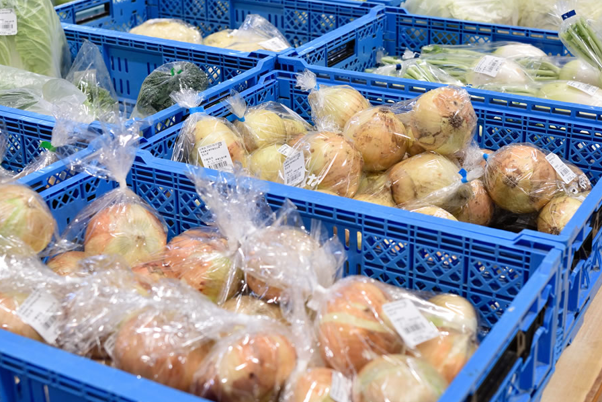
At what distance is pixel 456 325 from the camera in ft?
3.47

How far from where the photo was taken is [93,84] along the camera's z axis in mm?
1947

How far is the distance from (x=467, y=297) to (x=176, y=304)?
1.37 ft

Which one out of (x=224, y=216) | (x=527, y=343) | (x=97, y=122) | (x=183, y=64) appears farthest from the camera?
(x=183, y=64)

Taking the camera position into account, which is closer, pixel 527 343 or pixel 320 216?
pixel 527 343

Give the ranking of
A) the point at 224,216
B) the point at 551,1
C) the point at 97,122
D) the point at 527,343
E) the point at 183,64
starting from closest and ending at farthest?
1. the point at 527,343
2. the point at 224,216
3. the point at 97,122
4. the point at 183,64
5. the point at 551,1

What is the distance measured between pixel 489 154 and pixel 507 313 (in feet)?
1.94

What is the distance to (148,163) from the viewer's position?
4.59 feet

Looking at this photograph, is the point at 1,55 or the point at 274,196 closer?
the point at 274,196

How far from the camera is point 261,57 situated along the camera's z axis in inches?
74.8

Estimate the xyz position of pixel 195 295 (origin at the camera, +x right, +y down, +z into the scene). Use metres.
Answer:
(-0.14, 0.12, 1.09)

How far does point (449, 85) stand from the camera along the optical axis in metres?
1.61

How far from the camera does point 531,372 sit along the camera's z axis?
1062 millimetres

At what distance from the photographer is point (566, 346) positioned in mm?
1247

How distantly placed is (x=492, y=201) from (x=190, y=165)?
1.79 ft

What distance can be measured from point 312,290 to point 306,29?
1512 millimetres

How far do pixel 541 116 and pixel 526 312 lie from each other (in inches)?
27.0

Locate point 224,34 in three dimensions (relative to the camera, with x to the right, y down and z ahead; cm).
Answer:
(-21, -46, 222)

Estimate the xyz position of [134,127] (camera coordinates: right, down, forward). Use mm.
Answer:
(-298, -132, 1461)

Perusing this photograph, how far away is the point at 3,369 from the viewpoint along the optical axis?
3.19 feet

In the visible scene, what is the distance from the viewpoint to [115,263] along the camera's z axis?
3.86 ft

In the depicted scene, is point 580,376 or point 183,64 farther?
point 183,64

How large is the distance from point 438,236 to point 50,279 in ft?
1.77
